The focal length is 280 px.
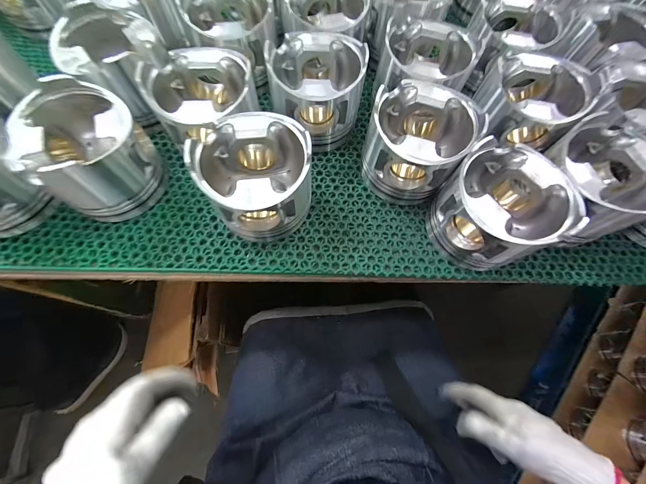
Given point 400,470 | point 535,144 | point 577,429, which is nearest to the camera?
point 400,470

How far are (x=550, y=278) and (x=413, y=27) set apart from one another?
0.349m

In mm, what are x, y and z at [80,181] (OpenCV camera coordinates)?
(-242, -61, 281)

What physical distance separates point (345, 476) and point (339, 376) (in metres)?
0.173

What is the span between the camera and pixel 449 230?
0.300 m

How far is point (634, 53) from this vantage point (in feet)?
1.133

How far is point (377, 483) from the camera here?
10.71 inches

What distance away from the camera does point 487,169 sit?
30.7 cm

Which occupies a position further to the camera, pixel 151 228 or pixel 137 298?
pixel 137 298

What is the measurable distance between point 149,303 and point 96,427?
2.531 feet

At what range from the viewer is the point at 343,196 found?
0.358m

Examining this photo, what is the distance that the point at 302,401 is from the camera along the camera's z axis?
0.406m

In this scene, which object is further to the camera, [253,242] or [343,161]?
[343,161]

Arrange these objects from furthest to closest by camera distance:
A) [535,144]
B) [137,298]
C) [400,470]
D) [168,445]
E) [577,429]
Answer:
[137,298], [577,429], [535,144], [400,470], [168,445]

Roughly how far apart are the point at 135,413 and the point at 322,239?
0.237 meters

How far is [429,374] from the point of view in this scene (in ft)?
1.428

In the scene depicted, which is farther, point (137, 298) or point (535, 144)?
point (137, 298)

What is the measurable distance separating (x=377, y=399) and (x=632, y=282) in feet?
1.127

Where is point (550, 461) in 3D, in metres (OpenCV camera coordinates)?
(0.234, 0.226, 0.289)

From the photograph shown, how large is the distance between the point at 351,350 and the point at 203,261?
284 millimetres

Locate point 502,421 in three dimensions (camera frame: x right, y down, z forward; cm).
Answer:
(21.1, 21.0, 32.9)

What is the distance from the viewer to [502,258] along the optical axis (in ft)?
1.048

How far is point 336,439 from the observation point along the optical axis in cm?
31.5
